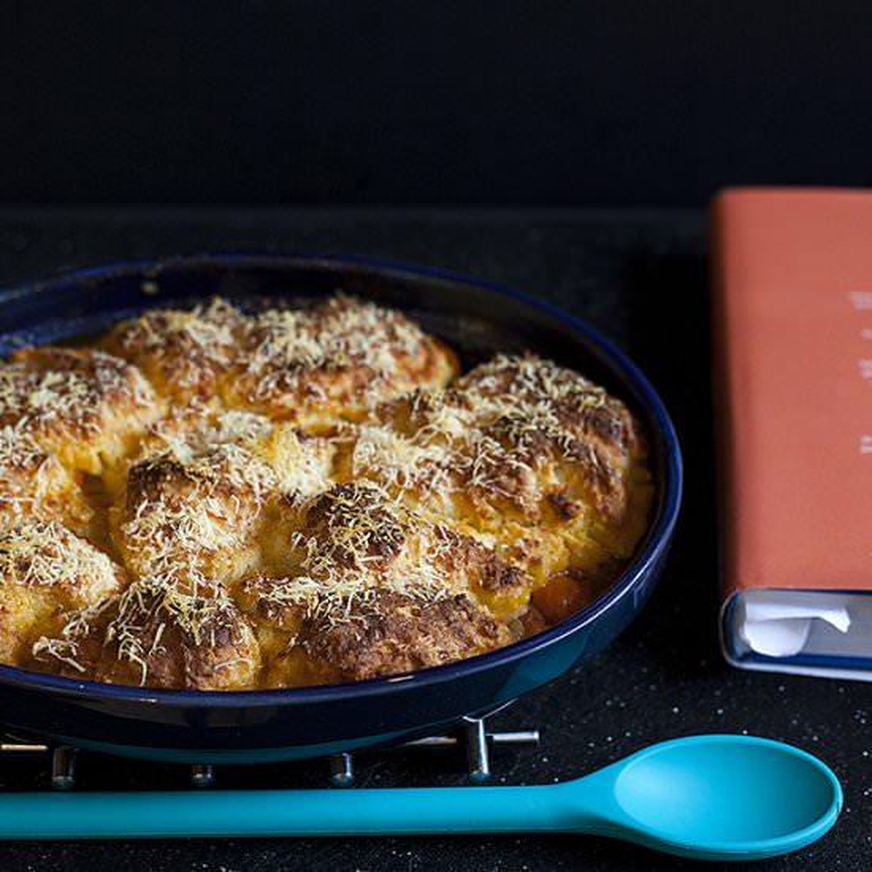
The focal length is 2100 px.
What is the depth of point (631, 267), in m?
0.975
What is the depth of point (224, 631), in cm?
66.1
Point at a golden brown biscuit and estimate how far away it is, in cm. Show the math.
Location: (332, 362)
Edges: (224, 379), (447, 349)
Span in the image = √((447 − 224)² + (379 − 349)²) = 225 px
True span ≈ 8.4 cm
Distance from the camera = focal length × true span / span in the image = 2100 × 8.4 / 225 = 78.4 cm
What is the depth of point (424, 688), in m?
0.647
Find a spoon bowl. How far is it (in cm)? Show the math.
Location: (725, 796)
Edges: (579, 780), (839, 799)
Span in the image = √((839 − 579)² + (799 − 780)²) = 261 px
True span ≈ 8.5 cm
Distance from the camera = focal length × true span / span in the image = 2100 × 8.5 / 261 = 68.4 cm
